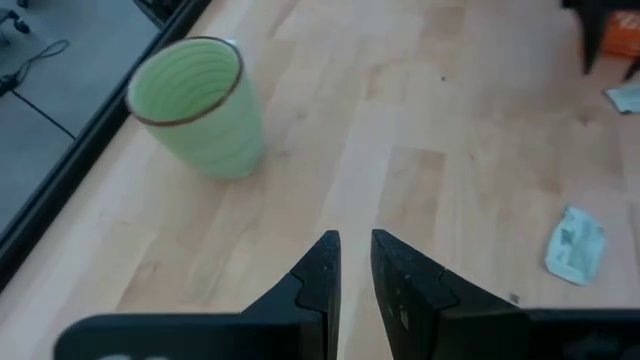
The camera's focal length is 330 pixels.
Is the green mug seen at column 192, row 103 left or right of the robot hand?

left

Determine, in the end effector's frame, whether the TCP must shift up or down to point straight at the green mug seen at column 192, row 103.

up

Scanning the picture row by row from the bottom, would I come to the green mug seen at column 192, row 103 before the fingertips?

no

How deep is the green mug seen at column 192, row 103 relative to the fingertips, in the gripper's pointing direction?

19.5 cm

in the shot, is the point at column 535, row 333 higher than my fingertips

no

